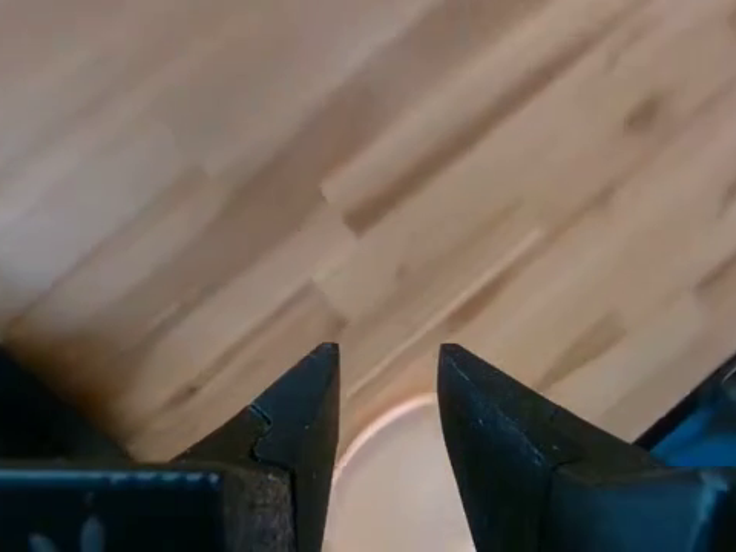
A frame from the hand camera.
Q1. Distance of the surface at 387,494 from the lens? Use a full sentence.
A1. The surface at 387,494 is at a depth of 38.9 centimetres.

Q2. For the log: distance between the surface at 387,494 and the surface at 347,190? Reply in plain English.
A2. Straight-line distance, the surface at 387,494 to the surface at 347,190: 23.9 centimetres.

Q3. what depth is the surface at 712,427 at
Use a full sentence.
A3. From the viewpoint of this photo, the surface at 712,427 is 44.1 centimetres away.

Q4. What's the distance from my viewpoint to the surface at 526,201? Use a full sentence.
A4. The range from the camera to the surface at 526,201 is 36.1 centimetres.

Q5. What's the as-the-crow-flies distance from the surface at 250,308 to the surface at 526,201? Use a full sentence.
A5. A straight line from the surface at 250,308 to the surface at 526,201 would be 20.8 centimetres long.

Q6. Please estimate how far the surface at 436,223 lies from the surface at 712,427. Use a full sentence.
A6. Between the surface at 436,223 and the surface at 712,427, the distance is 32.1 centimetres.

Q7. Estimate how far from the lens the surface at 584,143 is. Use a full sentence.
A7. The z-distance from the camera to the surface at 584,143 is 36.3 centimetres.

